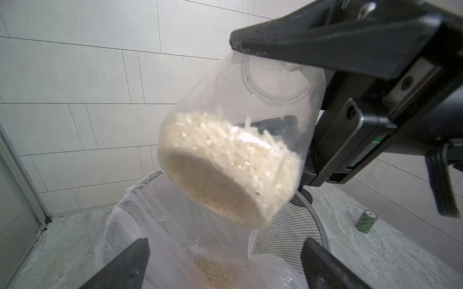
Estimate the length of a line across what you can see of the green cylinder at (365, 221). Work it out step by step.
Real span ≈ 7.4 cm
Edge pixels: (359, 231), (372, 212)
Span in the image = sqrt((372 - 359)^2 + (231 - 212)^2) = 23 px
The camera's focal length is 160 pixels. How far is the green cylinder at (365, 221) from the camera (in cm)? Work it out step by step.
Depth = focal length * real span / span in the image = 160 * 7.4 / 23 = 51.5 cm
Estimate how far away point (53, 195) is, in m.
0.52
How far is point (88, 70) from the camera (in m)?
0.43
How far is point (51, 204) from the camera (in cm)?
52.7
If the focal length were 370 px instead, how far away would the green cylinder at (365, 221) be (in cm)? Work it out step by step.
Depth = focal length * real span / span in the image = 370 * 7.4 / 23 = 119.0 cm
